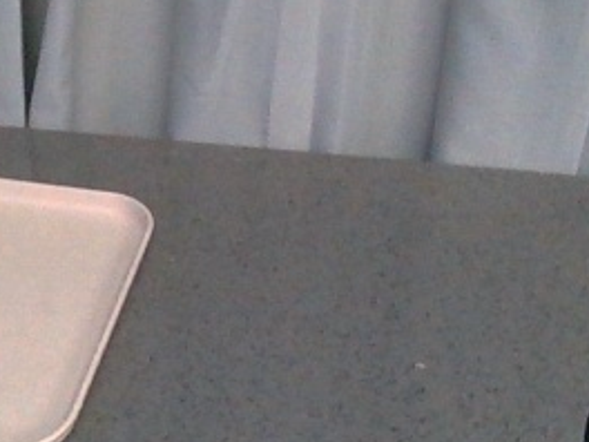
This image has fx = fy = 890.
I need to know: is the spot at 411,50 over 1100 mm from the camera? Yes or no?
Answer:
No.
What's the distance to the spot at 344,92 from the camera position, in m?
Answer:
The spot at 344,92 sits about 0.641 m away.
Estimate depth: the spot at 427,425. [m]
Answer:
0.439 m, roughly.
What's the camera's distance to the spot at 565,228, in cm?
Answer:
Estimated at 60.2 cm.
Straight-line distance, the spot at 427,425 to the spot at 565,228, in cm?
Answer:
Somewhere around 21.7 cm.
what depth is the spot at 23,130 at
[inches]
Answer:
Roughly 26.2 in from the viewpoint.
